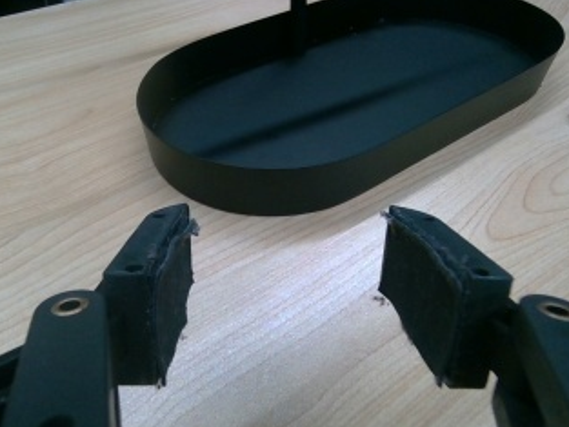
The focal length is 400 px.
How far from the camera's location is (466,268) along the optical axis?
0.076 metres

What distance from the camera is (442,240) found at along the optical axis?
8.6 cm

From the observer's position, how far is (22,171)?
215 millimetres

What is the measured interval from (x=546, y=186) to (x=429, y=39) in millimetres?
173

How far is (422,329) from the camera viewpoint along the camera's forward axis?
8.6cm

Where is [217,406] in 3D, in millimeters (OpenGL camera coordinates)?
(-23, -67, -134)

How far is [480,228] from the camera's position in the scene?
194 mm

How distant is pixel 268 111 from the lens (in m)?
0.256

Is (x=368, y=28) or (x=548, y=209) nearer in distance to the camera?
(x=548, y=209)

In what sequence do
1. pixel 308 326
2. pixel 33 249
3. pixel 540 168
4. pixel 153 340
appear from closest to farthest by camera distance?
pixel 153 340 < pixel 308 326 < pixel 33 249 < pixel 540 168

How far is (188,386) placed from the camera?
0.139 metres

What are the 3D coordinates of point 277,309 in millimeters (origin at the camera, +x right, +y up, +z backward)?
(-3, -39, -161)

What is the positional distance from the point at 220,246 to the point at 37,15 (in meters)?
0.367

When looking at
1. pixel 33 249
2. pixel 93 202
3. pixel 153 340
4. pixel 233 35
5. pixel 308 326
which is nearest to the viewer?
pixel 153 340

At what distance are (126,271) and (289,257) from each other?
0.114 metres

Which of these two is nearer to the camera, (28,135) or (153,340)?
(153,340)

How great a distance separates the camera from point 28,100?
0.875ft

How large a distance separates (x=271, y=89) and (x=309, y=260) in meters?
0.145

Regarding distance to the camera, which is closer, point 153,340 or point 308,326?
point 153,340

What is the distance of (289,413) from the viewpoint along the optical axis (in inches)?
5.28

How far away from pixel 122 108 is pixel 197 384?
198mm

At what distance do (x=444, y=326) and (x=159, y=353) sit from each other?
55 mm

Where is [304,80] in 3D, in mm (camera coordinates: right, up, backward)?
(13, 94, -282)
